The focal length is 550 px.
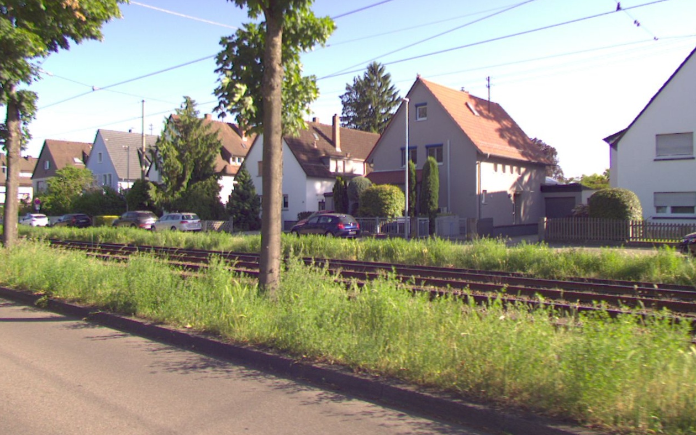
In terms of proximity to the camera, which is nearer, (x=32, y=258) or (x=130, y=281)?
(x=130, y=281)

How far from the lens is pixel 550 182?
45.8 metres

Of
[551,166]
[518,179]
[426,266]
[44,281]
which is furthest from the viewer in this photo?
[551,166]

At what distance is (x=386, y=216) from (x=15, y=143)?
64.6 ft

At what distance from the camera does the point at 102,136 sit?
215 feet

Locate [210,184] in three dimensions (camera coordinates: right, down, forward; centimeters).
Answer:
(-1084, -250, 4352)

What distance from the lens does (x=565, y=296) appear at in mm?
9932

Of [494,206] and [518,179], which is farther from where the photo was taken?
[518,179]

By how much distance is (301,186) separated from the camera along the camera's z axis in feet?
140

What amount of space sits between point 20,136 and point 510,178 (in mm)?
29185

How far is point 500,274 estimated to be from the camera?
13.2 m

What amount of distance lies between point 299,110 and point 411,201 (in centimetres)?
2495

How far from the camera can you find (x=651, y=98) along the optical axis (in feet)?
88.3

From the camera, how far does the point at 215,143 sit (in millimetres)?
47568

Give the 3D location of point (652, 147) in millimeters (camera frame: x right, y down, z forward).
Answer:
(14896, -3307, 26982)

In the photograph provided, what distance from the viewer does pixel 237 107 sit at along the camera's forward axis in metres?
7.39

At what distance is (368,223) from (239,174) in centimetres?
1969

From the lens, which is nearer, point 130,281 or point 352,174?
point 130,281

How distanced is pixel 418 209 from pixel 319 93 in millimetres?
25507

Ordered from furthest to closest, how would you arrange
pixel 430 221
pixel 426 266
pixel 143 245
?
pixel 430 221 → pixel 143 245 → pixel 426 266

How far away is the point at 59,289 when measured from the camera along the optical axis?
29.3 ft

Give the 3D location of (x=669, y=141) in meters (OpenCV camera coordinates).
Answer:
(15.55, -3.60, 26.65)

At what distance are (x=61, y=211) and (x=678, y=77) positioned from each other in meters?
57.9
